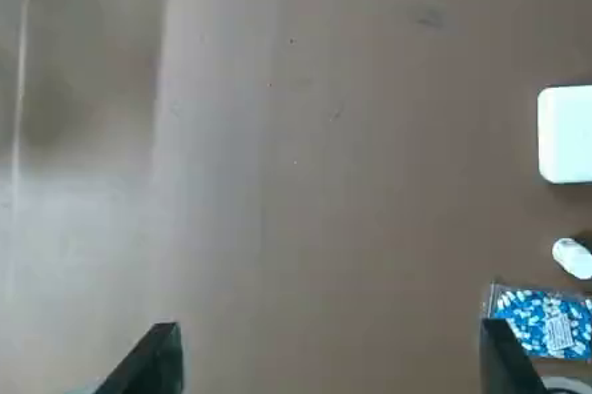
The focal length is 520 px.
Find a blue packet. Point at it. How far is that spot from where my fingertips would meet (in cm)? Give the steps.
Where the fingertips would meet: pixel (335, 325), depth: about 15.6 cm
Blue packet: pixel (552, 322), depth: about 62.3 cm
Forward = object depth - fingertip depth = 62.3 - 15.6 = 46.7 cm
Right of the fingertips: about 23.9 cm
Down from the fingertips: about 16.2 cm
Straight-line distance = sqrt(forward^2 + right^2 + down^2) = sqrt(46.7^2 + 23.9^2 + 16.2^2) = 54.9 cm
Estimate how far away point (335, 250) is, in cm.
62.3
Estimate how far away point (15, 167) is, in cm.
61.1
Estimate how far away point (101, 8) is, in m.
0.591
